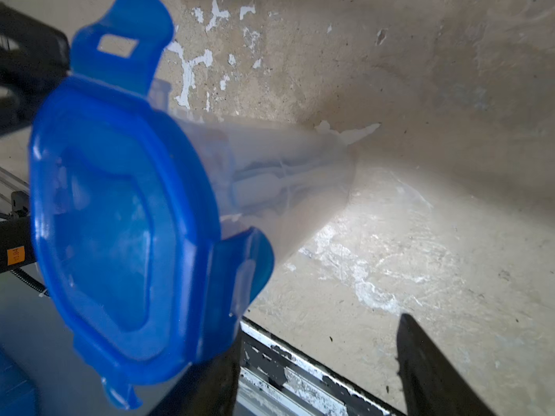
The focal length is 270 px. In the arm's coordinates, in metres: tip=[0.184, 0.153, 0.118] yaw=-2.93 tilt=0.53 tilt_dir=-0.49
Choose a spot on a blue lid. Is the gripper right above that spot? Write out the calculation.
Blue lid: at (152, 286)
Going straight down, the gripper lands at: (380, 234)
Error right in the image: about -0.033 m
Error up in the image: about 0.026 m, after correcting for the viewing angle (in raw pixels, the point is below the landing spot)
Image right, in the arm's axes = (cos(yaw), sin(yaw)) = (cos(-2.93), sin(-2.93)) = (-0.978, -0.210)
Image up, in the arm's axes = (-sin(yaw), cos(yaw)) = (0.210, -0.978)
Move = error right * image right + error up * image up = -0.033 * (-0.978, -0.210) + 0.026 * (0.210, -0.978) = (0.038, -0.018) m
Target = tip + move = (0.184, 0.153) + (0.038, -0.018) = (0.222, 0.135) m
Distance to move = sqrt(0.038^2 + (-0.018)^2) = 0.042 m
Lined up (within 0.02 m)? 0.042 >= 0.02, so no
